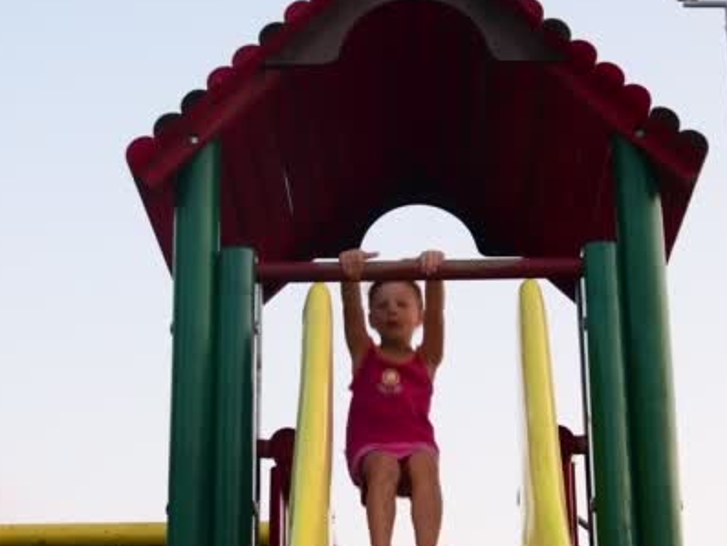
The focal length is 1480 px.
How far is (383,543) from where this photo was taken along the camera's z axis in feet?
17.9

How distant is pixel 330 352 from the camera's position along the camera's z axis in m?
5.53

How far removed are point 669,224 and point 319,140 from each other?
1.69 metres

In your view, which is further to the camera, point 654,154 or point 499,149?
point 499,149

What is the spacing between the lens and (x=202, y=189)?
5.70 metres

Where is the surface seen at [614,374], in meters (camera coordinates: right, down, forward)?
(0.91, 0.37, 5.37)

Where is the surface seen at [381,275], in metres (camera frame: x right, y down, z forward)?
(0.07, 0.01, 5.67)

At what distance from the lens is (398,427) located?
19.0 feet

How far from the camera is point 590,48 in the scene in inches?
232

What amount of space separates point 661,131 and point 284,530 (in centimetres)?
251

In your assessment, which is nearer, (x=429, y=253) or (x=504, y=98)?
(x=429, y=253)

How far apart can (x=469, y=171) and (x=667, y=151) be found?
177cm

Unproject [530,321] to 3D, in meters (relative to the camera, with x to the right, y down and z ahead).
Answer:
(0.62, 0.18, 5.50)

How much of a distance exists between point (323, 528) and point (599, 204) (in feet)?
7.83

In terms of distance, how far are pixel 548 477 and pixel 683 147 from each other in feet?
5.04

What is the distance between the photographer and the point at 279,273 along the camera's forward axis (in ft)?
18.5

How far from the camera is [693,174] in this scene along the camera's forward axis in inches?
227

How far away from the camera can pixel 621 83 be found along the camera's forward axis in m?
5.84

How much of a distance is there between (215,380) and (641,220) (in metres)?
1.72

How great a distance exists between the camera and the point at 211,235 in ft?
18.4
